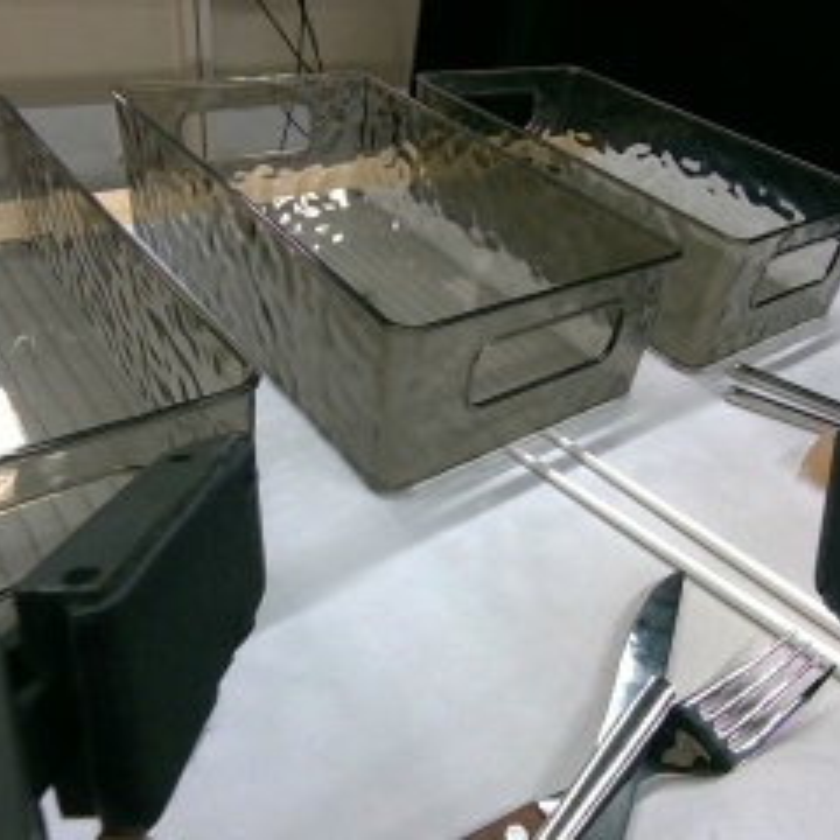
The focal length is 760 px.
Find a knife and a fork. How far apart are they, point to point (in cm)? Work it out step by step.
Knife: at (649, 635), depth ≈ 25.0 cm
Fork: at (715, 726), depth ≈ 23.4 cm
Gap across the image ≈ 3.0 cm
Depth gap = 25.0 - 23.4 = 1.6 cm
Total distance = sqrt(gap across the image^2 + depth gap^2) = sqrt(3.0^2 + 1.6^2) = 3.4 cm
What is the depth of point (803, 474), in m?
0.345
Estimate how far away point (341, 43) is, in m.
1.097
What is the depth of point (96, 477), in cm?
19.4
